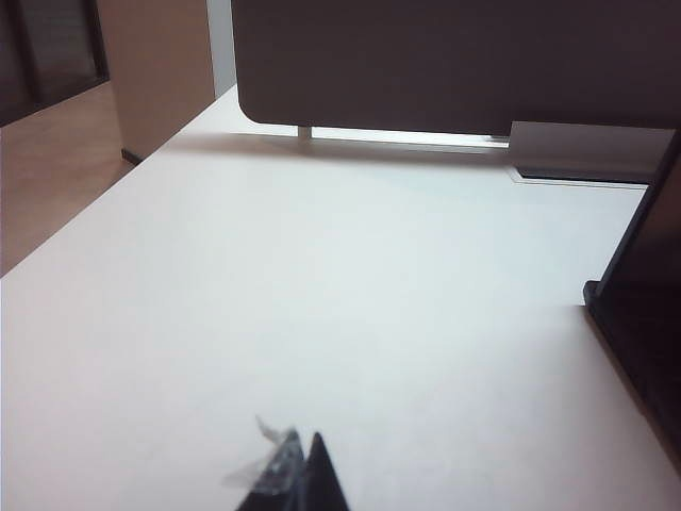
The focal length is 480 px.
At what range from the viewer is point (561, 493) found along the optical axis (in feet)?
0.824

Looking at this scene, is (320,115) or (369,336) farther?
(320,115)

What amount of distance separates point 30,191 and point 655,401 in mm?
2365

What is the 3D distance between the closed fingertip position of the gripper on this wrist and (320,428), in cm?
19.9

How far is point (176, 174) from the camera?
2.065 feet

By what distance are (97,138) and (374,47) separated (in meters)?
2.497

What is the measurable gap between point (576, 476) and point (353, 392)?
0.433ft

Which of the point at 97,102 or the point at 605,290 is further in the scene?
the point at 97,102

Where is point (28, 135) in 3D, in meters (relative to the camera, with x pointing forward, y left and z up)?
(2.716, 1.801, 0.679)

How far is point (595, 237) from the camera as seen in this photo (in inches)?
20.22

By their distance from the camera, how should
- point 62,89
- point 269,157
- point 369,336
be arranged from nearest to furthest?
1. point 369,336
2. point 269,157
3. point 62,89

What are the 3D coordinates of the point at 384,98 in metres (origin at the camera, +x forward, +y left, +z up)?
(0.725, -0.053, 0.237)

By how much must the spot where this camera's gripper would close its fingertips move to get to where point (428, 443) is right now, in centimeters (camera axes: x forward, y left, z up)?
(18.2, -5.4, -6.9)

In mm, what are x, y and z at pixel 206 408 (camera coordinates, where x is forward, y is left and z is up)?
(294, 86, -92)

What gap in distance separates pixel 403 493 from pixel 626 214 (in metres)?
0.467

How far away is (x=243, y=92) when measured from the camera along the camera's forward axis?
0.739 metres

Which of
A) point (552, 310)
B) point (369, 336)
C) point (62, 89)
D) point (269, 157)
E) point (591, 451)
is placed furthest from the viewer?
point (62, 89)

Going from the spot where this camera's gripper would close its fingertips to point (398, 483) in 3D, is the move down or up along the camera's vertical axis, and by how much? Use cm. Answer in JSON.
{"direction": "down", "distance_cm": 8.1}

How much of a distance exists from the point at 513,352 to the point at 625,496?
0.114 metres

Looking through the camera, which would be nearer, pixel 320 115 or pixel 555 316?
pixel 555 316

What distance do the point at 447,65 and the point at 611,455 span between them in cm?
56.8

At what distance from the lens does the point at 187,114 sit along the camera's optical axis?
1.940 metres

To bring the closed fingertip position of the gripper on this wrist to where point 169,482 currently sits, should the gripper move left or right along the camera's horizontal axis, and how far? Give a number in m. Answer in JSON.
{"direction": "left", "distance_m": 0.083}

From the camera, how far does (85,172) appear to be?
2.257m

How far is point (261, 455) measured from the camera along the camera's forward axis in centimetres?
26.7

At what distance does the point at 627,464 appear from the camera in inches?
10.53

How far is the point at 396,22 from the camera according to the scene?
66.4 centimetres
